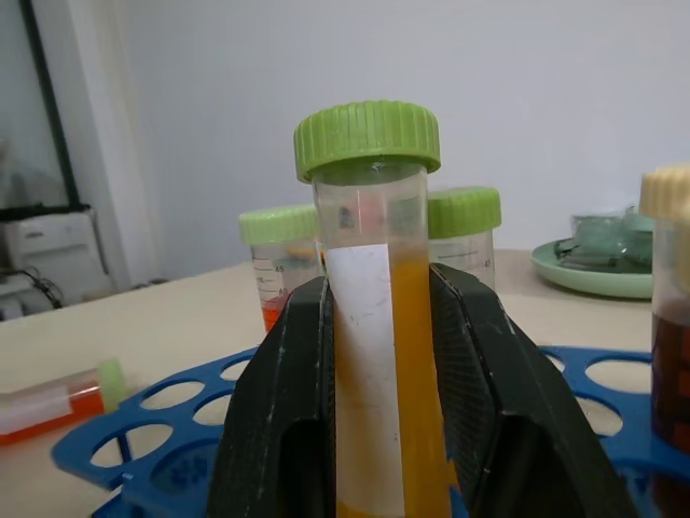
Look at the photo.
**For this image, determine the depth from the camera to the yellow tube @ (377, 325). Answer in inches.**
3.4 inches from the camera.

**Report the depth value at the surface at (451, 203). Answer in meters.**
Around 0.128 meters.

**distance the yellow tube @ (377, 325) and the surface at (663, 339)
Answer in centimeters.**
Somewhere around 9.3 centimeters.

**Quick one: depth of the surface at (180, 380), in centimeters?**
Close to 19.7 centimeters.

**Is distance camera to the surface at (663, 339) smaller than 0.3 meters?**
Yep

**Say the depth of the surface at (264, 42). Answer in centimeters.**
The depth is 80.6 centimeters.

